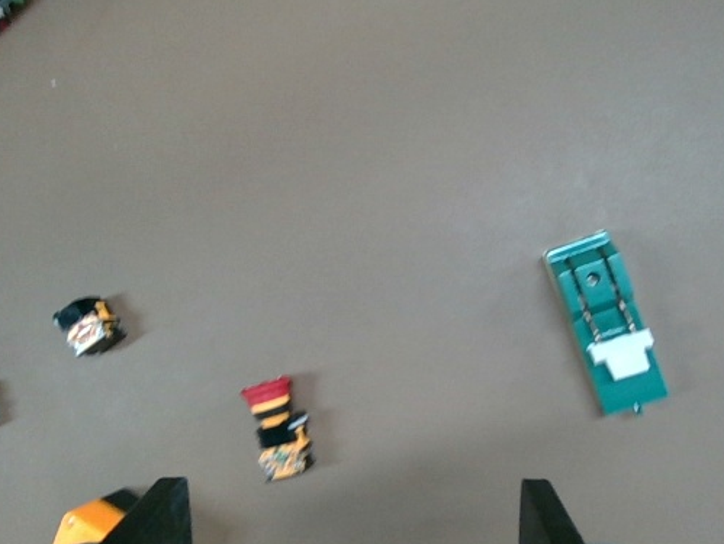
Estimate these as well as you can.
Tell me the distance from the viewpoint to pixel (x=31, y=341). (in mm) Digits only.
529
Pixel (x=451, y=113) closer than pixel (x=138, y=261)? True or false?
True.
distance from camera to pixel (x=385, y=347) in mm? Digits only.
434
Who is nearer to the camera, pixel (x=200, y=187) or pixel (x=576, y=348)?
pixel (x=576, y=348)
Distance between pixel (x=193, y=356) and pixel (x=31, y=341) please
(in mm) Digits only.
167
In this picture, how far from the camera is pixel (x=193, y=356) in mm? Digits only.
481
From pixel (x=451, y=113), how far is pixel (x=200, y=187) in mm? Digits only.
218
